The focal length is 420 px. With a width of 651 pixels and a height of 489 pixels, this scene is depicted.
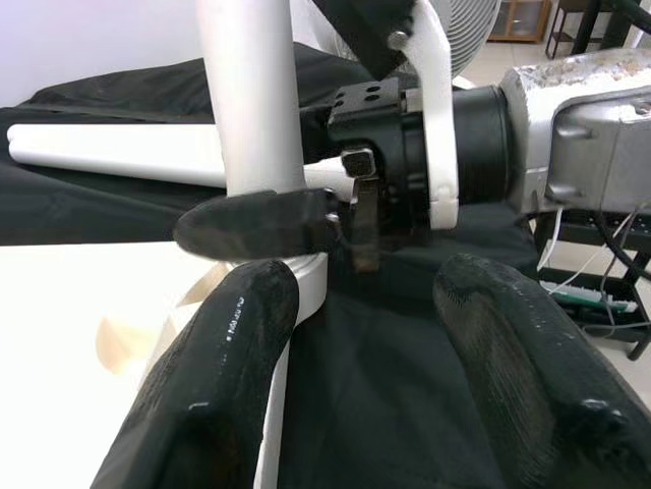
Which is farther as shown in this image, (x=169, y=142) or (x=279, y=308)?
(x=169, y=142)

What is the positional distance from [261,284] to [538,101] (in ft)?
0.371

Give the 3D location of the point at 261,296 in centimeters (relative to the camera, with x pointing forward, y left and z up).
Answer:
(7.7, 1.3, -1.0)

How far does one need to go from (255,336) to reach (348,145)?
11.0cm

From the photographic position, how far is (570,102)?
0.134 m

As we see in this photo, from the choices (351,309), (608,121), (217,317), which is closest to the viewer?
(217,317)

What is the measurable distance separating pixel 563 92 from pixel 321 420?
6.12 inches

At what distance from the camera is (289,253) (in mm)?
163

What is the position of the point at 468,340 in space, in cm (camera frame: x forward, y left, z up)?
(8.2, -2.7, -1.9)

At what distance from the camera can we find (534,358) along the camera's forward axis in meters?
0.061

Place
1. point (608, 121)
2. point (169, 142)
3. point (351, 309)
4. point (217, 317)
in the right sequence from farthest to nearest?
point (169, 142)
point (351, 309)
point (608, 121)
point (217, 317)

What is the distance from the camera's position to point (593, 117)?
0.131 metres

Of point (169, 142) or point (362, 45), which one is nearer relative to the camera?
point (362, 45)

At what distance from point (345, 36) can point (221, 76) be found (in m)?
0.061

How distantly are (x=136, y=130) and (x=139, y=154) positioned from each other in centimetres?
3.3

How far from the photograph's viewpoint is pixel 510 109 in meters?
0.149

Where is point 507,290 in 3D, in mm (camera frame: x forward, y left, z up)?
(70, -30, -8)

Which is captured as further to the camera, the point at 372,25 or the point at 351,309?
the point at 351,309

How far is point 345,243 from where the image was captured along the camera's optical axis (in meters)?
0.167

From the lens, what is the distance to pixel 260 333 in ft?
0.232

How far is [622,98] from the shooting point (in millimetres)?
129

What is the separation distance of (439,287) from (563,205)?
0.084 m

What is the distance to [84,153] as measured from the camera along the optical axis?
339 millimetres
